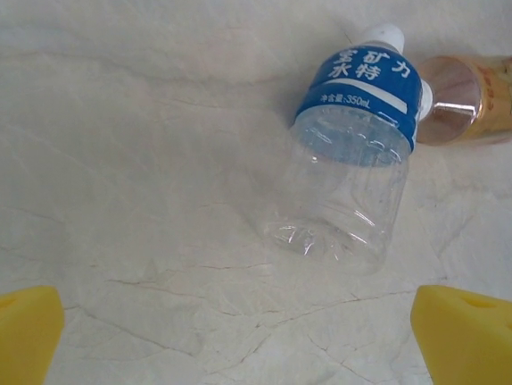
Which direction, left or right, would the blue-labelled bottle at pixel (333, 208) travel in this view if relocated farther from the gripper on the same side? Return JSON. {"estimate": "right"}
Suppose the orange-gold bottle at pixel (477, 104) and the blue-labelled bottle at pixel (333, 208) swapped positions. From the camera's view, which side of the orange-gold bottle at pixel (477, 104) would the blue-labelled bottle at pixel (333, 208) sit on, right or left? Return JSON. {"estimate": "right"}
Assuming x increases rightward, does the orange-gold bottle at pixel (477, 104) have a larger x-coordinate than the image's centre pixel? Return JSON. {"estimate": "yes"}
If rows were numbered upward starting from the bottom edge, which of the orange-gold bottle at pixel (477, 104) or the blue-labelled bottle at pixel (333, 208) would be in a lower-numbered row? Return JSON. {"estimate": "the blue-labelled bottle"}
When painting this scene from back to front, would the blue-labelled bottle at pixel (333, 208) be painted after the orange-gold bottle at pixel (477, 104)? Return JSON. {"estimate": "yes"}
